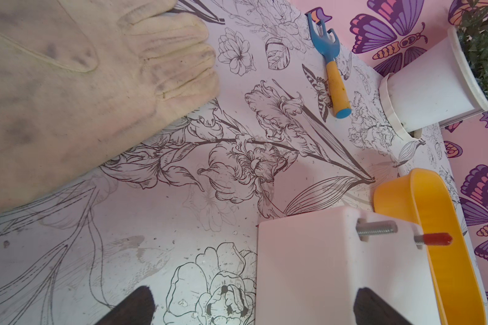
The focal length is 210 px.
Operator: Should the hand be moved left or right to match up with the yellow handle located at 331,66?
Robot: I'm going with right.
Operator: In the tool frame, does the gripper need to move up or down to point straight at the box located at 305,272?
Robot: To aim directly at the box located at 305,272, the end effector must shift, in its own frame, down.
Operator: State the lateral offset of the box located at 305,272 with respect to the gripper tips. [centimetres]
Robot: It's 3.8 centimetres right.
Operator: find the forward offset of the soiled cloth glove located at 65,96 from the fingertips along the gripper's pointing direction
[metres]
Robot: Approximately 0.104 metres.
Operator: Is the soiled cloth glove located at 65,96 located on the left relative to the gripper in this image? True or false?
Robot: True.
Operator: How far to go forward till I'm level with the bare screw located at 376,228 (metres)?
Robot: 0.040 metres along the approach axis.
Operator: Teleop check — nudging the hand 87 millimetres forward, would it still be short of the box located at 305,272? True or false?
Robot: False.
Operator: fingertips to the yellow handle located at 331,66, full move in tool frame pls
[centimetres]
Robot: Shift 13.6 centimetres right, 9.3 centimetres up and 35.6 centimetres forward.
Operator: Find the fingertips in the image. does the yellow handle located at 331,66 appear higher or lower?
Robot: The yellow handle located at 331,66 is higher in the image.
